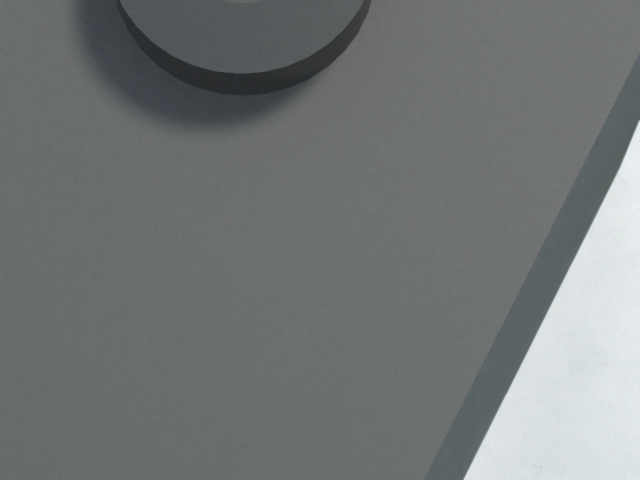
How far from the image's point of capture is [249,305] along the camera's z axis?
2.244 feet

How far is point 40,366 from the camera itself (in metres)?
0.680

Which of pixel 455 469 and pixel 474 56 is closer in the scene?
pixel 474 56

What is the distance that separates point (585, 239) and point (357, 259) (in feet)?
1.390

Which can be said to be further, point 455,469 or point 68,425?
point 455,469

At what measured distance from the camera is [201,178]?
69.2cm

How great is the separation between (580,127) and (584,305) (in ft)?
1.320

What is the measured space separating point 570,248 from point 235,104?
0.954ft

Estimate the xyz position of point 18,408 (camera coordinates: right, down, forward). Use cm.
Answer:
(-7.7, 4.3, 67.7)

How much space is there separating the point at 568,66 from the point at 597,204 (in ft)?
1.113

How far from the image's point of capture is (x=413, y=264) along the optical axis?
2.253 feet

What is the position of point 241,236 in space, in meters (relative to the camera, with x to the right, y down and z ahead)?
(-0.020, -0.001, 0.688)

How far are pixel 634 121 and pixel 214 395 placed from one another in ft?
1.117

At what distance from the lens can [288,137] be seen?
0.695 m

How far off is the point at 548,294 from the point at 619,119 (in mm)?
181

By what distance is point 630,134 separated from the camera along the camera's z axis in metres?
1.010

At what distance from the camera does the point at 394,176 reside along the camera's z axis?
2.272 feet

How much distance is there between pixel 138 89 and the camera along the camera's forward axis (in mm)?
698

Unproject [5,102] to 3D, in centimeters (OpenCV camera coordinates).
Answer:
(-8.2, -3.6, 69.7)

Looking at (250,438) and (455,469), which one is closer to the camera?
(250,438)

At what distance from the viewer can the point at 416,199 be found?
2.267ft
